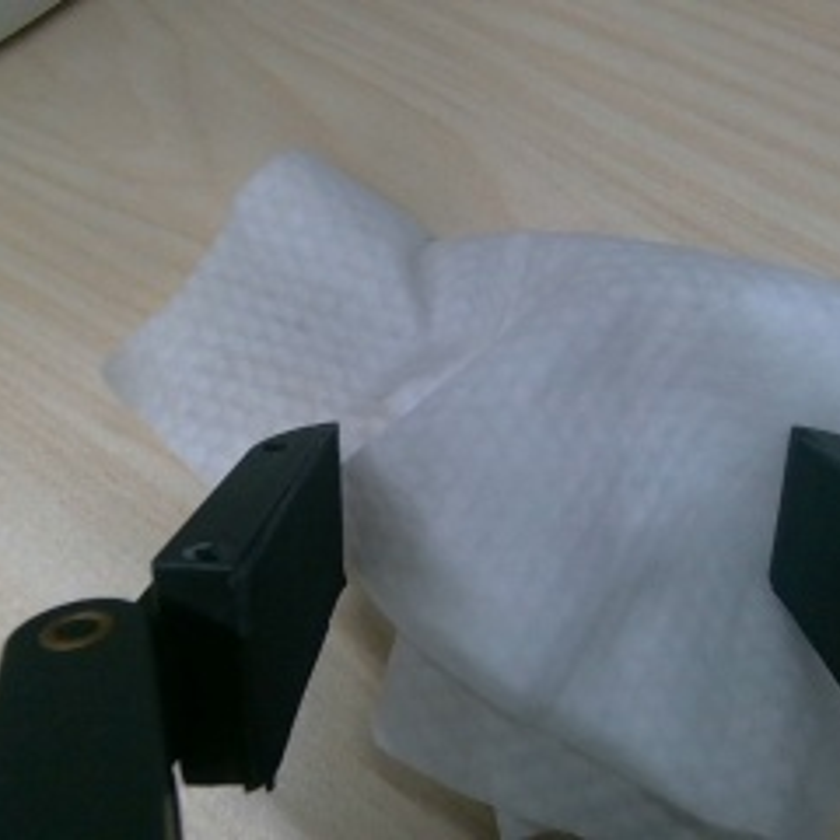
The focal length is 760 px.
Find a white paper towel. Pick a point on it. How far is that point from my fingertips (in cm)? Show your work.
Where the fingertips would meet: at (545, 464), depth ≈ 11.2 cm
White paper towel: at (565, 379), depth ≈ 9.4 cm
Ahead = object depth - fingertip depth = 9.4 - 11.2 = -1.8 cm
Right of the fingertips ≈ 0.1 cm
Down from the fingertips ≈ -1.1 cm
Total distance = √(ahead² + right² + down²) = √((-1.8)² + 0.1² + (-1.1)²) = 2.1 cm
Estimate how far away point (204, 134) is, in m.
0.135
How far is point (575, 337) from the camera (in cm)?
9.6
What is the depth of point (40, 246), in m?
0.129
